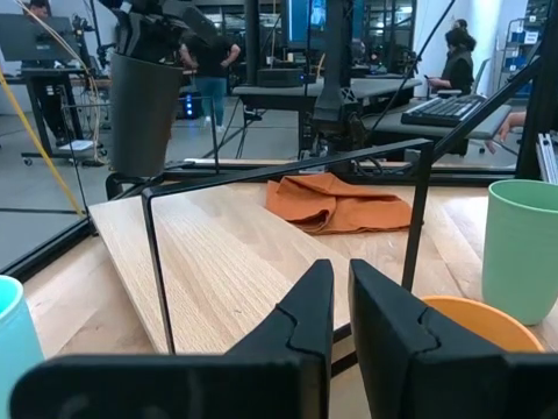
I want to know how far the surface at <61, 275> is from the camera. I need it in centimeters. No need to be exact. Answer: 47 cm.
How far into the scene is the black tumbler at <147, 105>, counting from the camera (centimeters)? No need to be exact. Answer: 44 cm.
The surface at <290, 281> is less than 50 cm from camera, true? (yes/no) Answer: Yes.
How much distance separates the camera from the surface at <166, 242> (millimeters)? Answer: 434 mm.
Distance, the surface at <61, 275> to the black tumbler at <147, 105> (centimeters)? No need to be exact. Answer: 23 cm.
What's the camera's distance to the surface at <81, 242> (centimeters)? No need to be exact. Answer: 56 cm.
